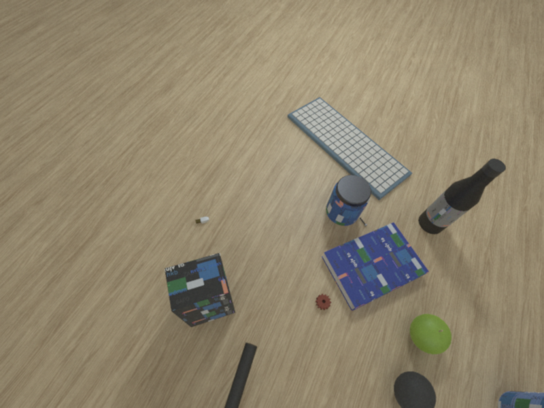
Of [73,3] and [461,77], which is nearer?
[461,77]

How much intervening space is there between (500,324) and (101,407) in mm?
778

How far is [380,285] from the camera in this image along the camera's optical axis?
2.034 feet

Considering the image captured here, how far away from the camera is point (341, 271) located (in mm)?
630

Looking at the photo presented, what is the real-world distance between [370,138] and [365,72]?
31.2 centimetres

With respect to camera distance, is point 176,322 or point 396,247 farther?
point 396,247

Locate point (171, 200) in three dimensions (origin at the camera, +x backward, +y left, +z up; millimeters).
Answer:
(-725, 242, 9)

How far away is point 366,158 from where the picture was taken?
80.0 cm

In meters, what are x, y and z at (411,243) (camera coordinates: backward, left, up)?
(-0.702, -0.327, -0.091)

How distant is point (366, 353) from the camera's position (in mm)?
578

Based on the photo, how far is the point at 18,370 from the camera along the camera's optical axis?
0.534 metres

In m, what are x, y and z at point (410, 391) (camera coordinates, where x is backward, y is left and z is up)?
(-0.498, -0.230, -0.311)

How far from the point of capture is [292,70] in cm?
99.6

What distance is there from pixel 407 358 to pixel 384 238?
0.240m

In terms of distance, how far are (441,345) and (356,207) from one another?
0.964 ft

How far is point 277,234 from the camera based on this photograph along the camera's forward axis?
69.4 cm

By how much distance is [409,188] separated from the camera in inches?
30.69

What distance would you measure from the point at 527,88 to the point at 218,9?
1.137 meters

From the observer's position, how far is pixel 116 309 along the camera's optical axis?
59.5 centimetres

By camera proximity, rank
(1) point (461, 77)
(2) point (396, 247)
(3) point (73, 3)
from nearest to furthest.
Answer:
(2) point (396, 247)
(1) point (461, 77)
(3) point (73, 3)

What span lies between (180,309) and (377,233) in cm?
44.9

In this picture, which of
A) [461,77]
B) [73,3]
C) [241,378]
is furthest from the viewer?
[73,3]
